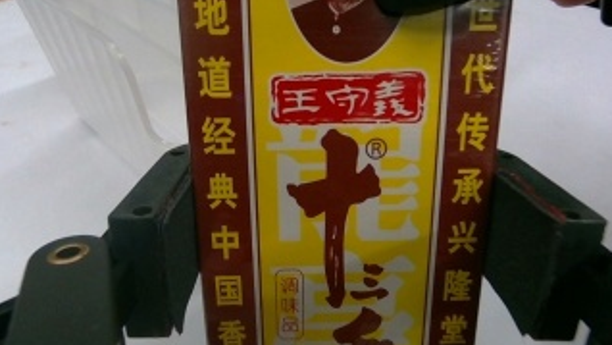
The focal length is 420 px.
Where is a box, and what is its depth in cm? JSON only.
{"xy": [343, 95], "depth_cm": 7.1}
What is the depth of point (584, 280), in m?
0.063
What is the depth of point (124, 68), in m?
0.148
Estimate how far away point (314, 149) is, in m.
0.073
